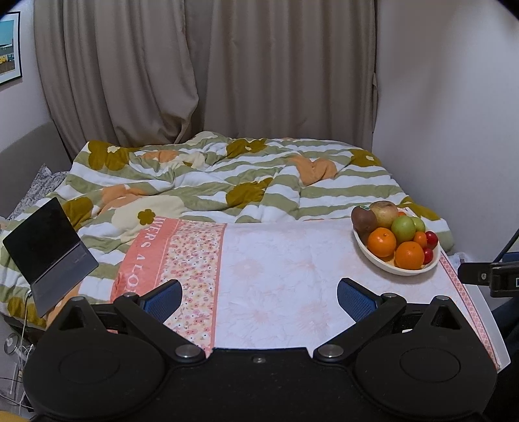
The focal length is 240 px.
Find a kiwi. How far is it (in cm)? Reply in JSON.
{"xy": [363, 217], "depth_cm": 42.7}
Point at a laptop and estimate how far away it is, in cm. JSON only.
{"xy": [51, 235], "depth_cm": 66.3}
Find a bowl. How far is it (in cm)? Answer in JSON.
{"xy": [384, 266], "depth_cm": 38.1}
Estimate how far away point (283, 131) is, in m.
1.50
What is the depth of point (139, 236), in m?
0.49
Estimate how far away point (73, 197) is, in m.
0.89
